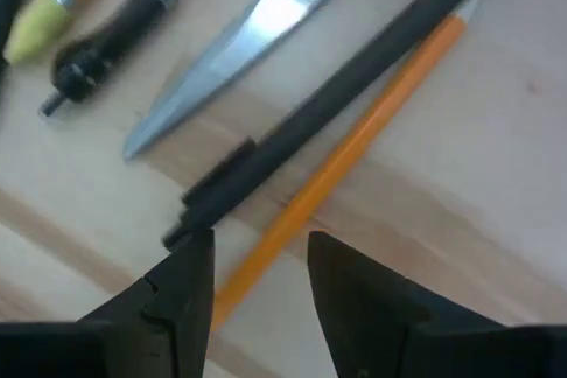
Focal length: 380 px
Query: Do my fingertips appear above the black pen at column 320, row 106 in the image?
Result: no
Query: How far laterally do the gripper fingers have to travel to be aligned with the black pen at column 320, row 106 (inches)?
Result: right by 0.7 inches
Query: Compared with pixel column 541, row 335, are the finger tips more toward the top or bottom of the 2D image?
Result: top
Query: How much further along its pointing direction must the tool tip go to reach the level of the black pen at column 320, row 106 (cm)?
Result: about 2.2 centimetres
